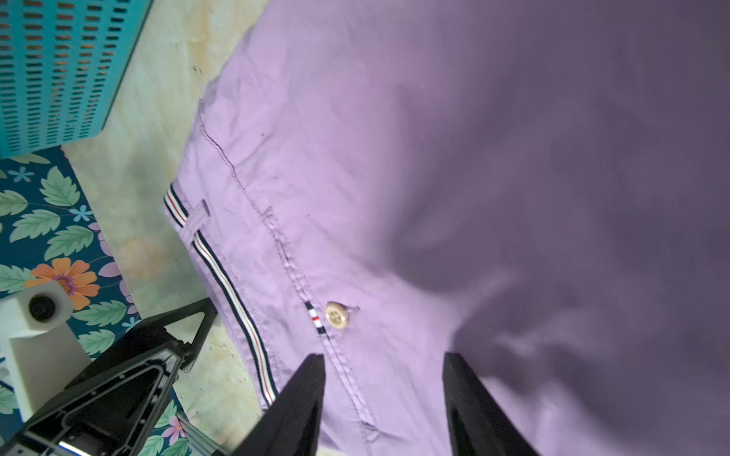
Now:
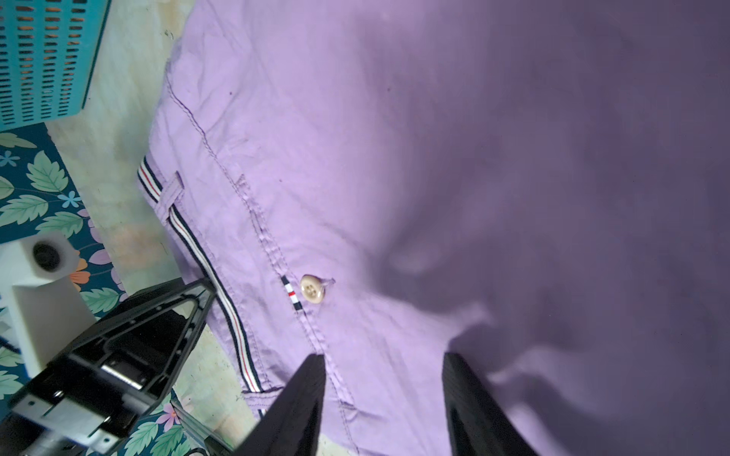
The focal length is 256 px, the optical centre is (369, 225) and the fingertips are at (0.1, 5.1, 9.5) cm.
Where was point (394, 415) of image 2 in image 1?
[417, 437]
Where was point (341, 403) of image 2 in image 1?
[362, 424]
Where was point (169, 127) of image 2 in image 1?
[199, 161]
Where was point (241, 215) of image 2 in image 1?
[266, 243]
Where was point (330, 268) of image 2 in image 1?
[355, 296]
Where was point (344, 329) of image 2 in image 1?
[367, 354]
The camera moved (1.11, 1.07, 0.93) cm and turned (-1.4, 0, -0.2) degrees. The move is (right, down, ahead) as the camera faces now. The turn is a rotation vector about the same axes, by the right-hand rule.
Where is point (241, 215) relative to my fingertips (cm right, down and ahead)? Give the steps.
Same point in image 1: (266, 243)
Lens distortion: small
With the camera's turn undone = (266, 243) rotated by (1.4, 0, 0.2) degrees = (266, 236)
Disparity in x = 266 - 241 = 25 px
Pixels from centre = 266 - 369 = -103 px
Depth = (focal length * move right - pixels from centre * move ahead) / disparity = (256 * 1.11 - (-103) * 0.93) / 25 = (284.16 - (-95.79)) / 25 = 379.95 / 25 = 15.2 cm
Right of the camera = (x - centre x) * depth / focal length = (241 - 369) * 15.2 / 256 = -7.6 cm
Down from the camera = (y - centre y) * depth / focal length = (215 - 225) * 15.2 / 256 = -0.6 cm
From the fingertips = (right, down, depth) - fingertips = (-7.6, -0.6, 15.2) - (0.1, 5.1, 9.5) = (-7.7, -5.7, 5.7) cm
Between the fingers? no
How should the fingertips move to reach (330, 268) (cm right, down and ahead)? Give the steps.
Same point in image 1: (355, 296)
Lens distortion: small
With the camera's turn undone = (355, 296) rotated by (1.4, 0, 0.2) degrees = (355, 289)
Disparity in x = 355 - 330 = 25 px
Pixels from centre = 355 - 369 = -14 px
Depth = (focal length * move right - pixels from centre * move ahead) / disparity = (256 * 1.11 - (-14) * 0.93) / 25 = (284.16 - (-13.02)) / 25 = 297.18 / 25 = 11.9 cm
Right of the camera = (x - centre x) * depth / focal length = (330 - 369) * 11.9 / 256 = -1.8 cm
Down from the camera = (y - centre y) * depth / focal length = (268 - 225) * 11.9 / 256 = 2.0 cm
From the fingertips = (right, down, depth) - fingertips = (-1.8, 2.0, 11.9) - (0.1, 5.1, 9.5) = (-1.9, -3.1, 2.4) cm
Between the fingers? no
